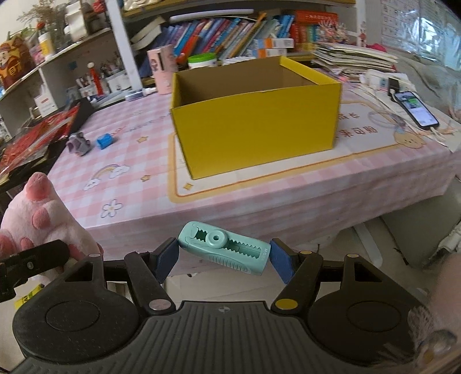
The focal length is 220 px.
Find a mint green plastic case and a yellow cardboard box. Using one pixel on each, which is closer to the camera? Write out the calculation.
Mint green plastic case: pixel (239, 252), depth ~ 13.2 cm
Yellow cardboard box: pixel (255, 112), depth ~ 26.5 cm
Compare the depths: 13.2 < 26.5
Answer: mint green plastic case
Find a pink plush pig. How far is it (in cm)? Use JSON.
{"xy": [40, 203], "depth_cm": 12.3}
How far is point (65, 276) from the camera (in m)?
0.065
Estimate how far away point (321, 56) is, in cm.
60.3
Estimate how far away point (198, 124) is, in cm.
26.4
